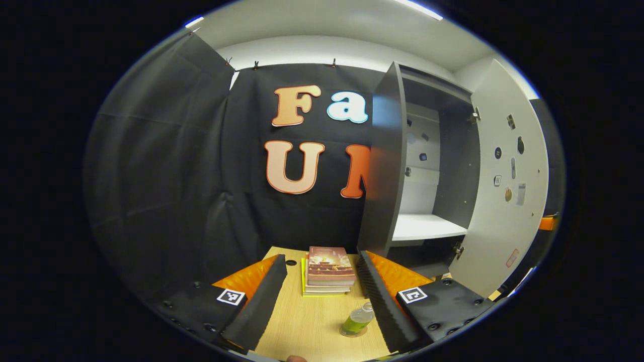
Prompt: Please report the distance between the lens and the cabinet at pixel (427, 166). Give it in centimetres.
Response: Approximately 66.8 cm

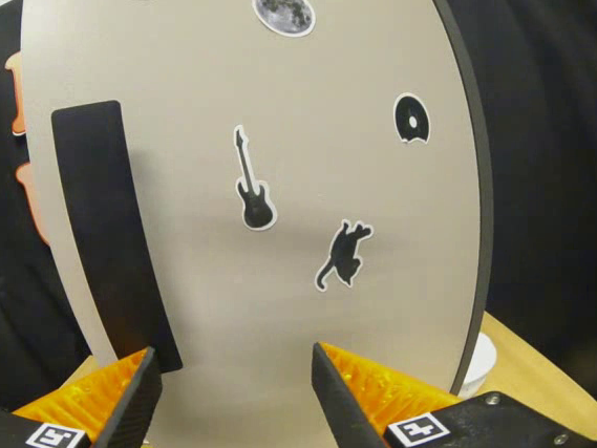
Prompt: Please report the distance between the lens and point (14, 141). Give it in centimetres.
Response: Approximately 65.3 cm

